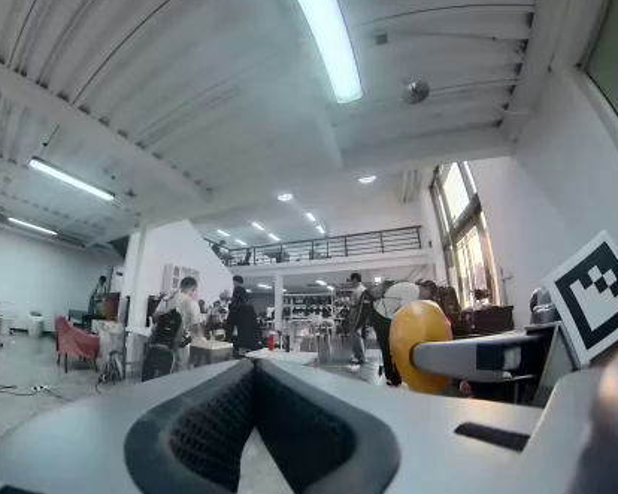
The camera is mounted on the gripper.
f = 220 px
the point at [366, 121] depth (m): 2.15
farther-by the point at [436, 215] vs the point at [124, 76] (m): 5.47
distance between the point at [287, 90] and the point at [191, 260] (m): 4.17
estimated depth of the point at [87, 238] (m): 3.38
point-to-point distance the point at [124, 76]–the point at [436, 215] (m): 7.47
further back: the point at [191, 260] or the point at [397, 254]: point at [397, 254]
